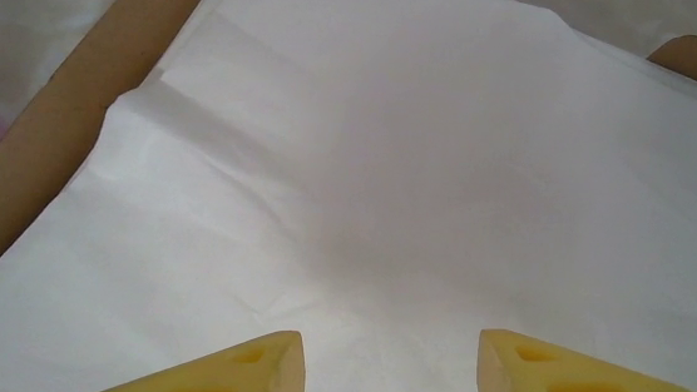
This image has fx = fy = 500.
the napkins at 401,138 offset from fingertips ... 0.4 cm to the right / 1.4 cm up / 7.3 cm forward.
